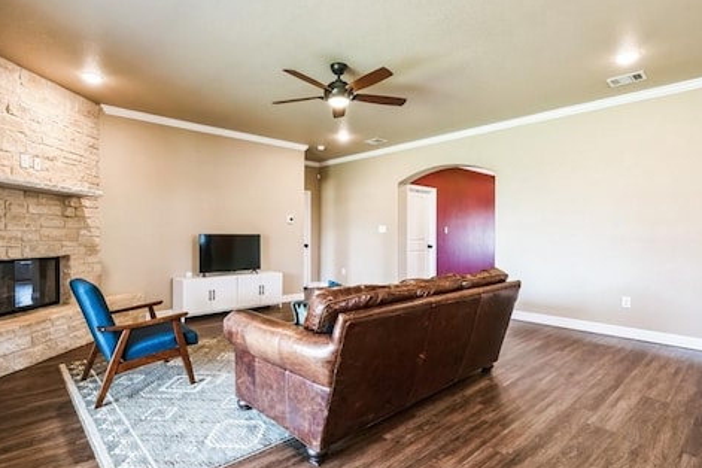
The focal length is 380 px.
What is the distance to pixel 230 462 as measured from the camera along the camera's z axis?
6.47ft

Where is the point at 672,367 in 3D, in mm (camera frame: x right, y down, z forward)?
(2931, 1219, 3455)

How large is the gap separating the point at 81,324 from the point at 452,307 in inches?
150

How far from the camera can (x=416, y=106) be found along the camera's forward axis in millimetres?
4702

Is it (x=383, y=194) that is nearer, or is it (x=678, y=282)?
(x=678, y=282)

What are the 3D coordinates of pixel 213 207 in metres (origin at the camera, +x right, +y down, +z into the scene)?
(-2.07, -0.39, 5.64)

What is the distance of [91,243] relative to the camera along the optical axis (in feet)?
14.2

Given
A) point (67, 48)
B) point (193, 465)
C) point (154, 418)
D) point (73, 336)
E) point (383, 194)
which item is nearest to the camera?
point (193, 465)

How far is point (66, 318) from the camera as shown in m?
3.72

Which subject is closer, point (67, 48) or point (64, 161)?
point (67, 48)

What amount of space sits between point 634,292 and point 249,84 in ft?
16.0

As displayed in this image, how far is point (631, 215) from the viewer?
438 centimetres

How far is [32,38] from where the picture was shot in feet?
9.94

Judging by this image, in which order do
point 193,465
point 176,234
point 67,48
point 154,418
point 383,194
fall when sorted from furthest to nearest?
point 383,194, point 176,234, point 67,48, point 154,418, point 193,465

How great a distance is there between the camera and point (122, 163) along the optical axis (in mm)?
4774

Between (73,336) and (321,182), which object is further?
(321,182)

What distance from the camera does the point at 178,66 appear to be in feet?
11.6

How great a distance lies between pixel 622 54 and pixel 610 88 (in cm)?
91

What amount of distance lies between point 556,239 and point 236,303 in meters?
4.50

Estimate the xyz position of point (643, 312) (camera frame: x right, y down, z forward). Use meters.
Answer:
(3.30, 0.89, 4.29)

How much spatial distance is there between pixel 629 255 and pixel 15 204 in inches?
254

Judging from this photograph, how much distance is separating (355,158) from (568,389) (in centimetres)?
557

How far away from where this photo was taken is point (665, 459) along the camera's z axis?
206 cm
